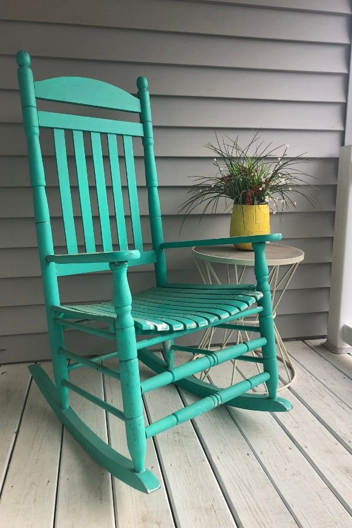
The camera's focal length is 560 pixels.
Q: Along its longest axis, how long is the rocking chair back at [94, 135]? Use a full sentence.
A: The maximum extent of the rocking chair back at [94, 135] is roughly 0.85 metres.
Q: the chair leg at [129, 368] how wide
Use a full sentence.
A: A grasp on the chair leg at [129, 368] requires a jaw opening of about 0.04 metres.
Q: Looking at the textured yellow pot at [249, 222], how wide is it? Use a full sentence.
A: To fit around the textured yellow pot at [249, 222], the fingers should spread 0.13 metres.
Q: From where this photo was taken, how far away is the chair leg at [129, 368]? Use a full sentence.
A: Relative to the camera, the chair leg at [129, 368] sits at a depth of 1.34 metres.
